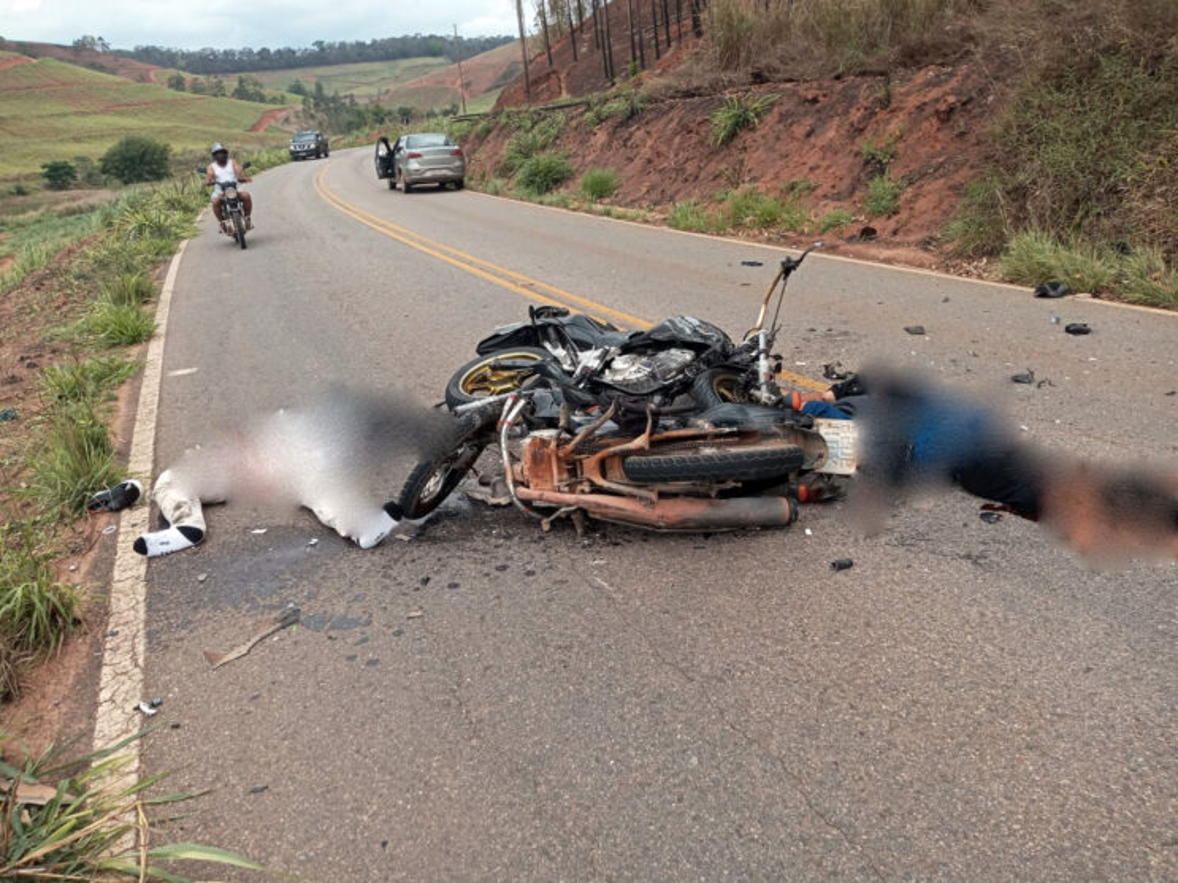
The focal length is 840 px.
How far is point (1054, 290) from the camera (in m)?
8.383
